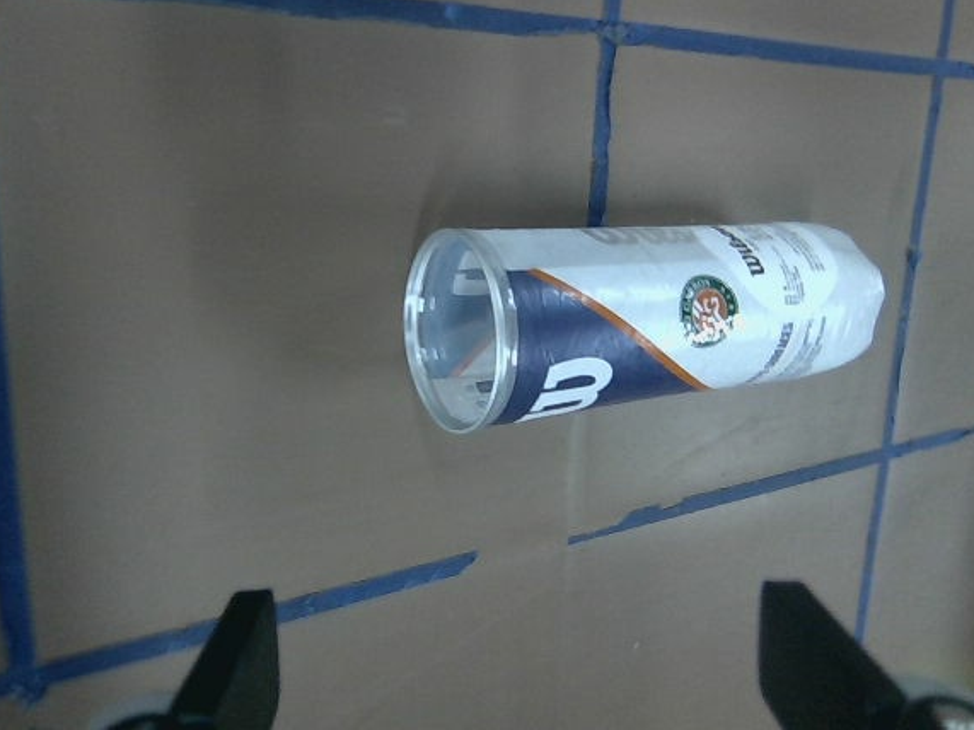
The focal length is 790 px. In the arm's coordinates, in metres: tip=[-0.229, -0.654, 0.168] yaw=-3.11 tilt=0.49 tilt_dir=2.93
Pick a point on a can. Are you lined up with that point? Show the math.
Can: at (531, 324)
Spot straight below the gripper: (280, 388)
Error right in the picture ≈ 0.067 m
Error up in the picture ≈ 0.033 m
Picture right, in the arm's axes = (cos(yaw), sin(yaw)) = (cos(-3.11), sin(-3.11)) = (-1.000, -0.032)
Picture up, in the arm's axes = (-sin(yaw), cos(yaw)) = (0.032, -1.000)
Move = error right × picture right + error up × picture up = 0.067 × (-1.000, -0.032) + 0.033 × (0.032, -1.000) = (-0.066, -0.035) m
Goal = tip + move = (-0.229, -0.654) + (-0.066, -0.035) = (-0.295, -0.689) m
Length of the move = √((-0.066)² + (-0.035)²) = 0.075 m
Lined up (within 0.02 m)? 0.075 ≥ 0.02, so no
